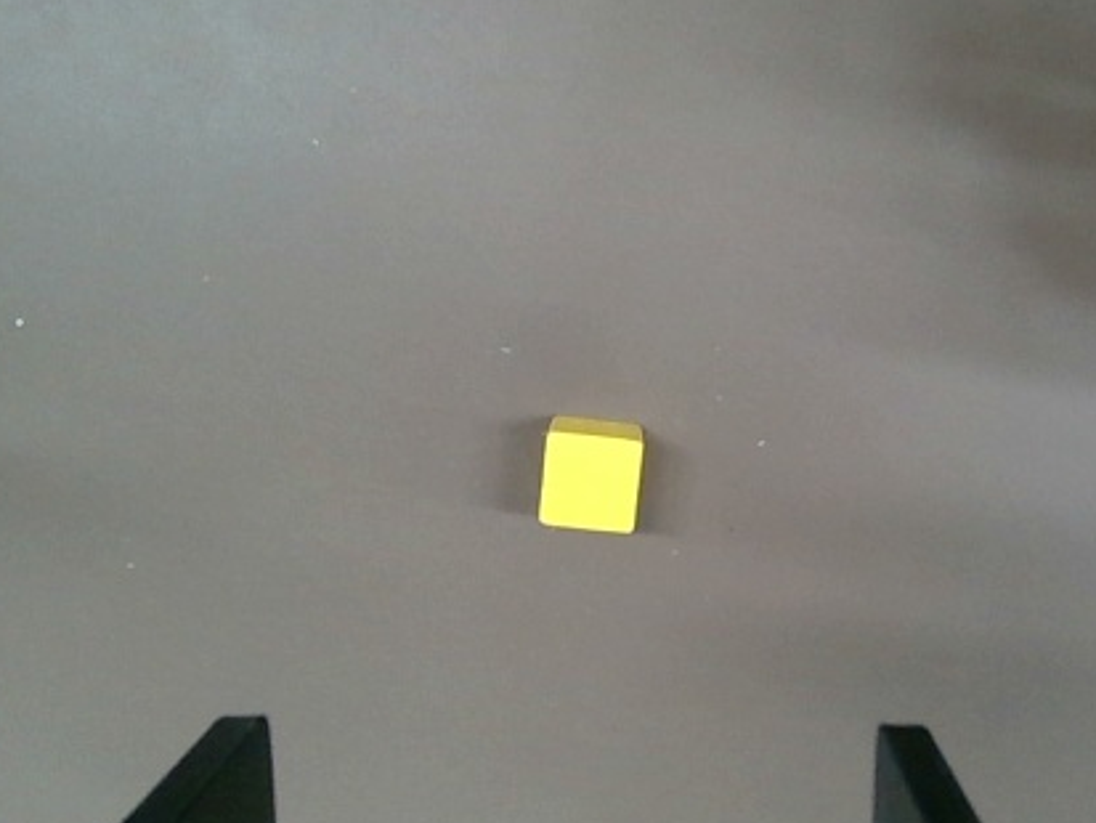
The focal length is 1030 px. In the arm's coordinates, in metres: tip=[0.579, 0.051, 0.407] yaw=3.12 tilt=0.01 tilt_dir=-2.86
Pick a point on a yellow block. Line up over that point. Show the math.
Yellow block: pixel (595, 457)
Spot straight below the gripper: (614, 401)
Offset right in the image ≈ -0.010 m
Offset up in the image ≈ -0.022 m
Image right, in the arm's axes = (cos(yaw), sin(yaw)) = (cos(3.12), sin(3.12)) = (-1.000, 0.022)
Image up, in the arm's axes = (-sin(yaw), cos(yaw)) = (-0.022, -1.000)
Move = offset right · image right + offset up · image up = -0.010 · (-1.000, 0.022) + (-0.022) · (-0.022, -1.000) = (0.010, 0.022) m
New position = tip + move = (0.579, 0.051) + (0.010, 0.022) = (0.589, 0.073) m
Distance to move = √(0.010² + 0.022²) = 0.024 m
Lined up before the move (within 0.02 m)? 0.024 ≥ 0.02, so no
